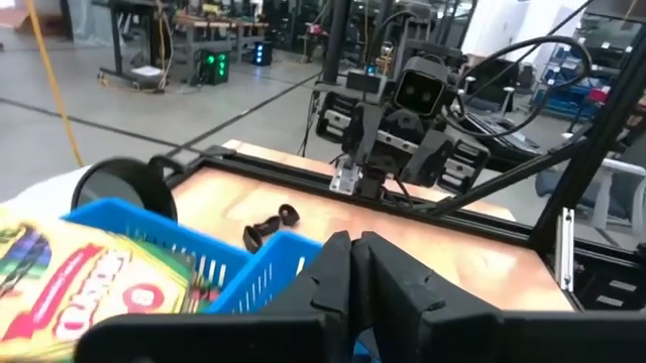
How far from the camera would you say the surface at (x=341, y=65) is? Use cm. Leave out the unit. 107.4
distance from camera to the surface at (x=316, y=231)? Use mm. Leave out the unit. 577
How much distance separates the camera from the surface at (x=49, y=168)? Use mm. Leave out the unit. 2093
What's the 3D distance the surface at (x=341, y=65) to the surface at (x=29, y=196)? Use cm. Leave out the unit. 93.5
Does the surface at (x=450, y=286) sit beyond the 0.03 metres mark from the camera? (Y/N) Y
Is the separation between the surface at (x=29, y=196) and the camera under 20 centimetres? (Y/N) N
